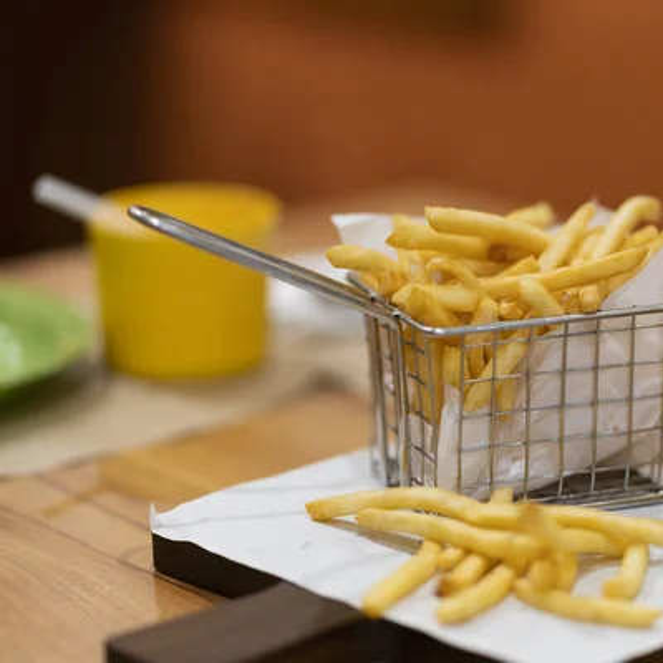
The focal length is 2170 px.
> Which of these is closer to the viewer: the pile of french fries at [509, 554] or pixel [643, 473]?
the pile of french fries at [509, 554]
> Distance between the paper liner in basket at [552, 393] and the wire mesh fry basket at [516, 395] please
0.6 inches
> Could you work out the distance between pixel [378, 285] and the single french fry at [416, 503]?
3.5 inches
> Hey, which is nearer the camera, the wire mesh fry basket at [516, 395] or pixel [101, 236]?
the wire mesh fry basket at [516, 395]
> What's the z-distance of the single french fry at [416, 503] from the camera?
27.6 inches
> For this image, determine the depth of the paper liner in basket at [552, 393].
29.8 inches
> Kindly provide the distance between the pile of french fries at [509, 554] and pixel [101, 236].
14.5 inches
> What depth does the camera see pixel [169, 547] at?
28.6 inches
